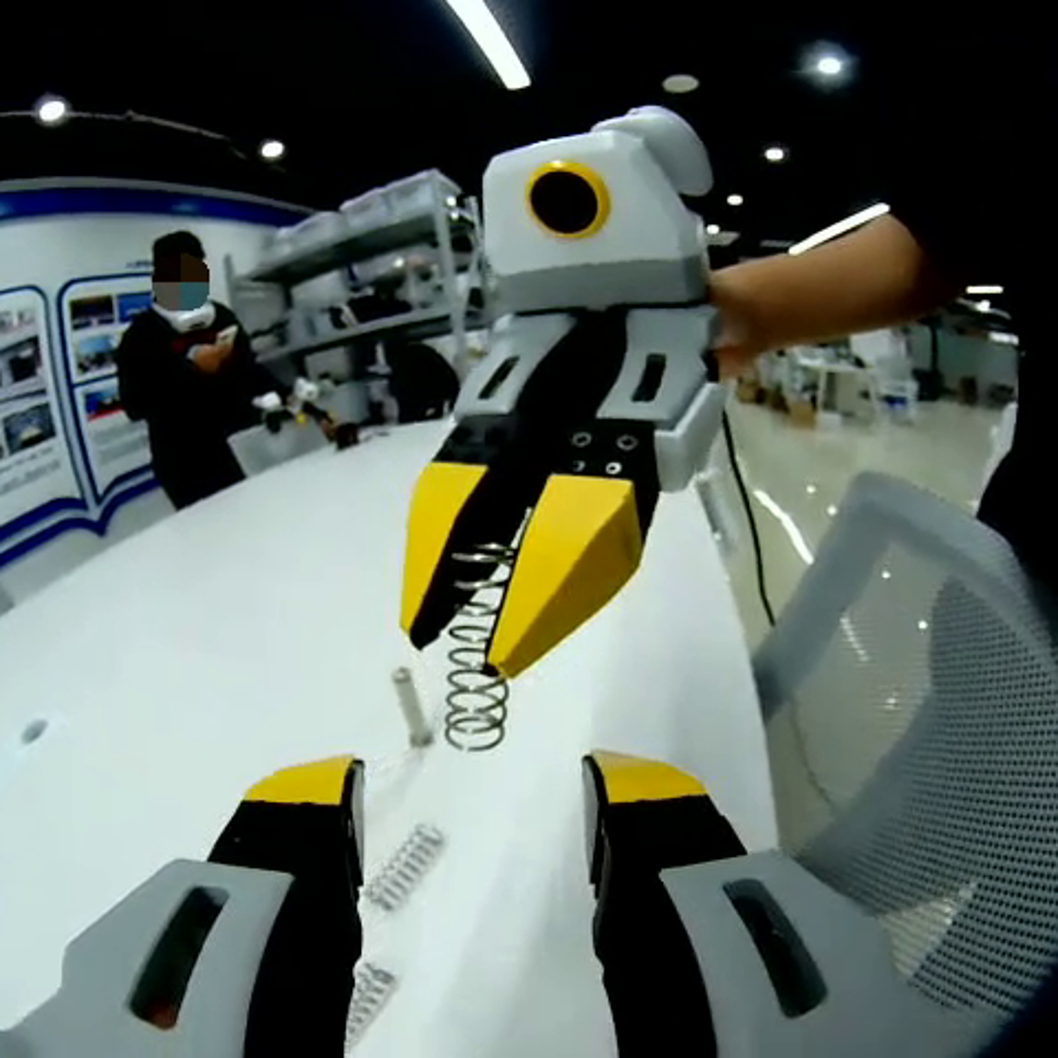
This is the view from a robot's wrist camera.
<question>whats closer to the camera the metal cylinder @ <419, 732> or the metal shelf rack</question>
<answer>The metal cylinder.</answer>
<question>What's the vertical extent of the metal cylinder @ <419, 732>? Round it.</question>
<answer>Approx. 5 cm.</answer>
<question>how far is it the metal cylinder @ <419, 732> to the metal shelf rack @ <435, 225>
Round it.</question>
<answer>Approx. 263 cm.</answer>
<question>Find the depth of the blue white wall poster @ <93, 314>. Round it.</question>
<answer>Approx. 152 cm.</answer>
